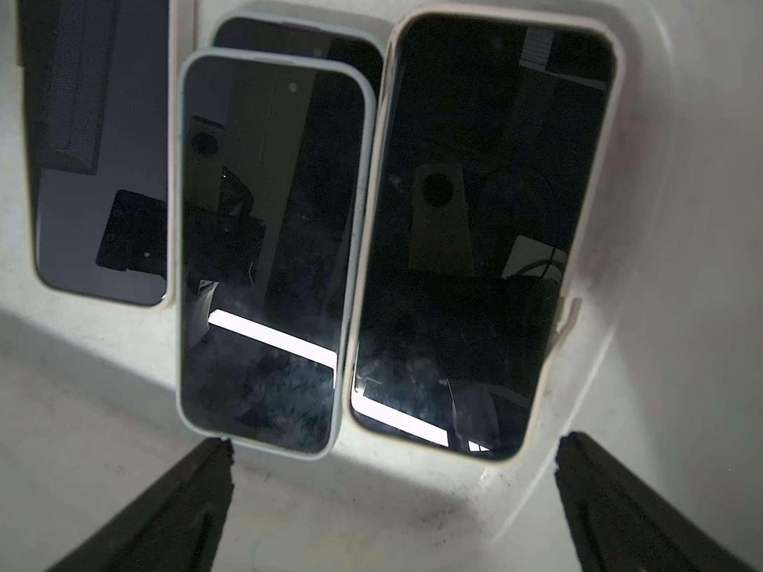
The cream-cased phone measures 3.1 inches across.
